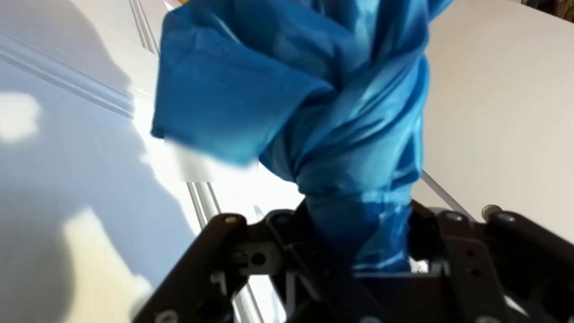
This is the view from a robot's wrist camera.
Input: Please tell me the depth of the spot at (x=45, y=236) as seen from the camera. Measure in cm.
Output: 16.9 centimetres
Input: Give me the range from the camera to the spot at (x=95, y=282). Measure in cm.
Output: 16.9 centimetres
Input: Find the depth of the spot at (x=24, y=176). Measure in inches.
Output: 7.4 inches
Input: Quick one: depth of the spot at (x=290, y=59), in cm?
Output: 10.0 centimetres
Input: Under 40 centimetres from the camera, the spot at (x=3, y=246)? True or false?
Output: true
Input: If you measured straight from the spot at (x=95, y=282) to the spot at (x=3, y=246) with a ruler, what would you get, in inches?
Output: 1.7 inches
